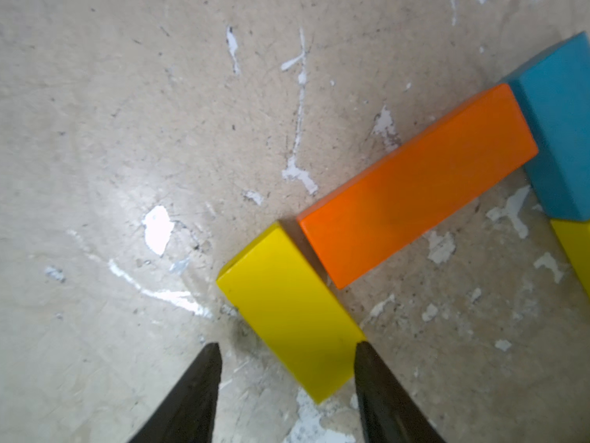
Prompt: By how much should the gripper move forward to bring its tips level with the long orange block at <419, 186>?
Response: 2.7 centimetres

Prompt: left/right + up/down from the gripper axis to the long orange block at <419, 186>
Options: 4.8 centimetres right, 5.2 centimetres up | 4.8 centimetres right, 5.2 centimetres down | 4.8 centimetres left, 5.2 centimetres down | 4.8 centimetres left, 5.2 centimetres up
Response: 4.8 centimetres right, 5.2 centimetres up

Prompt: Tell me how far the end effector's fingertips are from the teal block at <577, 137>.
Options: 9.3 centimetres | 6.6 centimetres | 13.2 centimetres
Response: 13.2 centimetres

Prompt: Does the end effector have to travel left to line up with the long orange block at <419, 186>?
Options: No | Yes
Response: No

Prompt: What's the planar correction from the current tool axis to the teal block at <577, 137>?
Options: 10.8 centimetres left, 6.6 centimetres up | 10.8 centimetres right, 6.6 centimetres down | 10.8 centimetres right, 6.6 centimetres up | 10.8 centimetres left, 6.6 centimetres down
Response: 10.8 centimetres right, 6.6 centimetres up

